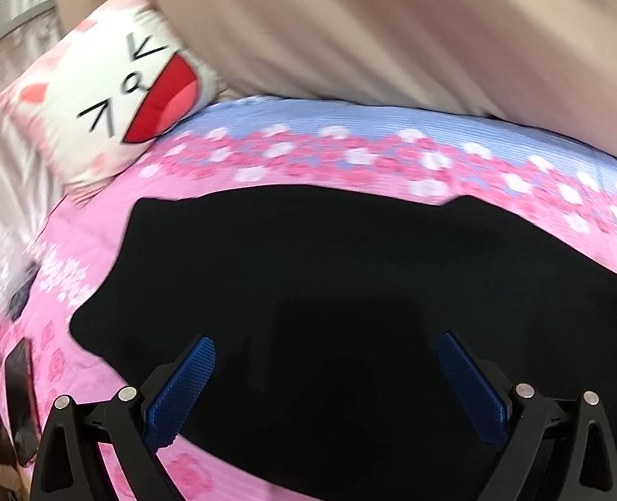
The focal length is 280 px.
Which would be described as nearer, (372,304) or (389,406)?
(389,406)

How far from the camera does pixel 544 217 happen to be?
21.3 cm

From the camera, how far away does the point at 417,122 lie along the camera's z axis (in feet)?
1.148

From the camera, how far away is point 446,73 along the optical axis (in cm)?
28.4

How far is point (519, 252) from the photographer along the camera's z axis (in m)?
0.182

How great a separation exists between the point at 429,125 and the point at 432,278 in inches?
10.64

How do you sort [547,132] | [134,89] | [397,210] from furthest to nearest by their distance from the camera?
1. [134,89]
2. [547,132]
3. [397,210]

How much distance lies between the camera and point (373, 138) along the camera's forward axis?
333 mm

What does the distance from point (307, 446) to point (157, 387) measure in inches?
3.82

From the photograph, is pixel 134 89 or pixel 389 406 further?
pixel 134 89

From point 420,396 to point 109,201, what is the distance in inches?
18.39

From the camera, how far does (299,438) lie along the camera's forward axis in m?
0.129

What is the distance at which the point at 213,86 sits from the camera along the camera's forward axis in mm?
458

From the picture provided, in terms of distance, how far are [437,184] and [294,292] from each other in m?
0.188

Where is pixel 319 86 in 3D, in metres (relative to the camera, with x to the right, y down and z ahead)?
(0.015, -0.270, 0.396)

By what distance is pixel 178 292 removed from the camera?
0.670ft

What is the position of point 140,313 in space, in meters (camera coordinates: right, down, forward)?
(-0.138, 0.051, 0.191)

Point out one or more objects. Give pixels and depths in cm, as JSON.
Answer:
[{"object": "pink floral bedsheet", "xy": [113, 248], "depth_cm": 27.3}, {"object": "cartoon cat-face pillow", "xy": [116, 98], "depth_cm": 32.3}]
